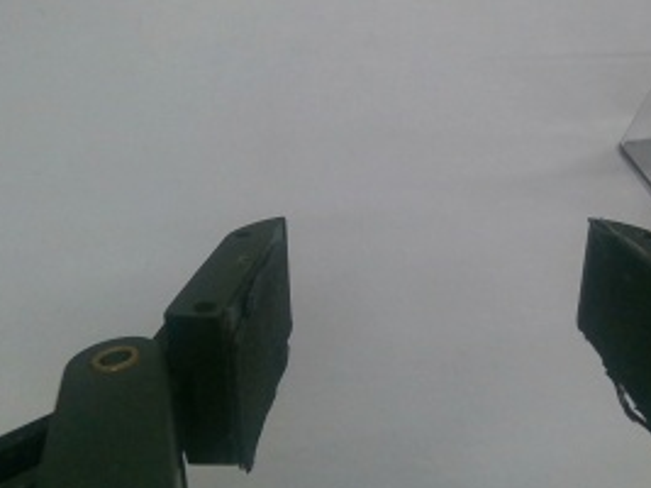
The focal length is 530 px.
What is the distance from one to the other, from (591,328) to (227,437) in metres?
0.068

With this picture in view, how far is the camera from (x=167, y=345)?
0.249ft

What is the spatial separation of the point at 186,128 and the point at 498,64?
0.546 feet

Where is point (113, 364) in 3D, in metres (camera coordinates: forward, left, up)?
(0.073, 0.028, -0.016)

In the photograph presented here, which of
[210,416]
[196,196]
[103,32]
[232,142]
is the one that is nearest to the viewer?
[210,416]

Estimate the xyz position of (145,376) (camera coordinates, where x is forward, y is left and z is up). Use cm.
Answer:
(7.0, 2.3, -1.7)

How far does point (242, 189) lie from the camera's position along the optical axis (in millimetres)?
211

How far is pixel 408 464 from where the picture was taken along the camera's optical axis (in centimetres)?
14.7

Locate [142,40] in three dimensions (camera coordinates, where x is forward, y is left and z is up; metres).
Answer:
(0.270, 0.088, 0.100)

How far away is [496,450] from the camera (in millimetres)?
150

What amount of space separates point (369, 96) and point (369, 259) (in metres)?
0.099

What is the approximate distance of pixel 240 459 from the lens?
7.8cm

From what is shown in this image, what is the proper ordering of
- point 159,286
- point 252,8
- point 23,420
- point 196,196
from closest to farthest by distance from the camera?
point 23,420 < point 159,286 < point 196,196 < point 252,8

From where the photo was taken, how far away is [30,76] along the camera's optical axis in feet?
0.807

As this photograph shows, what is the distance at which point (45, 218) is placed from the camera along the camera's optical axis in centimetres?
19.7

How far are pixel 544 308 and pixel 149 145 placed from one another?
16.7 cm

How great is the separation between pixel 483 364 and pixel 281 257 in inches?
3.79

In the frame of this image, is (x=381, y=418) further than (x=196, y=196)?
No

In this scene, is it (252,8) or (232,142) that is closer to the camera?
(232,142)

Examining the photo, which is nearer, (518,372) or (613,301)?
(613,301)

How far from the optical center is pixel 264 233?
0.097 m

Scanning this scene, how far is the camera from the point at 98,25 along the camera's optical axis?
0.902 feet

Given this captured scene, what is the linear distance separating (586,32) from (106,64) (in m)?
0.270
